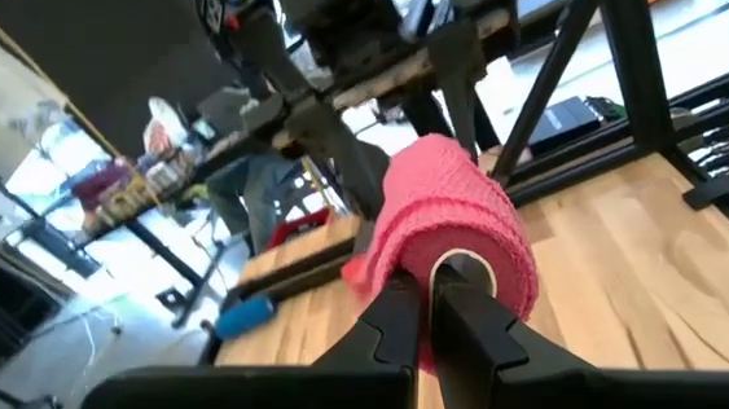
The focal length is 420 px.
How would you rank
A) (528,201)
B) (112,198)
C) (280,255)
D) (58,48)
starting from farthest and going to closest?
1. (58,48)
2. (112,198)
3. (280,255)
4. (528,201)

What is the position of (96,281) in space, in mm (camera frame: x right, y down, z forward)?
(-2917, 842, 4586)

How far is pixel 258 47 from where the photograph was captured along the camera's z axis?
0.554 metres

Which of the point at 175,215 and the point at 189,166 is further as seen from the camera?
the point at 175,215

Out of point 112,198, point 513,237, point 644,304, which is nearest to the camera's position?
point 513,237

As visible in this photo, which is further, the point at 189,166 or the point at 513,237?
the point at 189,166

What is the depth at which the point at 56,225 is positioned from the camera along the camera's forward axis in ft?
13.698

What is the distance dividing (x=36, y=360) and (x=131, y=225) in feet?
7.264

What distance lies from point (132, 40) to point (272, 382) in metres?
3.807

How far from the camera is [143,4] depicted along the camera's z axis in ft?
10.131

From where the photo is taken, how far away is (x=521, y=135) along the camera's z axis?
0.529 metres

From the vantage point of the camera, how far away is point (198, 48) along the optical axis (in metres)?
3.207

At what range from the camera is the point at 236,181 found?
275.2cm

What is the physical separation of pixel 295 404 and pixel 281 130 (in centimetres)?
25.4

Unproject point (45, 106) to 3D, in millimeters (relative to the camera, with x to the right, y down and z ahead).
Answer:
(-2647, -810, 3562)

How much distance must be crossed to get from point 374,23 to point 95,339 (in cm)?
420.5

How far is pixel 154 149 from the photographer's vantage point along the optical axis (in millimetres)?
3336

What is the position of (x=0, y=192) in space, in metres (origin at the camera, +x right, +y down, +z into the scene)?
(-3.380, -0.111, 3.968)

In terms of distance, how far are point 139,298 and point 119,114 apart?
1585mm

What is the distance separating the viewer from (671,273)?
1.285ft

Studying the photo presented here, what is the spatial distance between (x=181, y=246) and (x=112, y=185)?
120.0cm

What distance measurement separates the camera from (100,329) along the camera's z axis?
367.3 cm

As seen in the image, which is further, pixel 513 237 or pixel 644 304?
pixel 644 304
